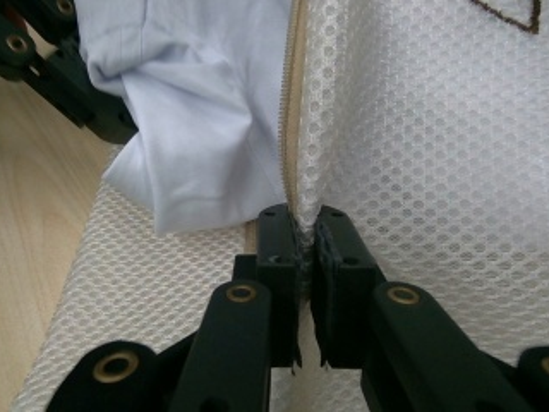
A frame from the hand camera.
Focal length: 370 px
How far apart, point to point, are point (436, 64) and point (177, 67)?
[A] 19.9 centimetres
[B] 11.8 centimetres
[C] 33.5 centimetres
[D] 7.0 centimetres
B
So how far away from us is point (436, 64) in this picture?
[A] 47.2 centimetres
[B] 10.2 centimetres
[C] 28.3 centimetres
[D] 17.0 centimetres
D
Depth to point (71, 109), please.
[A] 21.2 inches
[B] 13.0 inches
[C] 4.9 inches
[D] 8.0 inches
C
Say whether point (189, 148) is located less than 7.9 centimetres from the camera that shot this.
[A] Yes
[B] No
B
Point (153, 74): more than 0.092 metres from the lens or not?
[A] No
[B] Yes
B
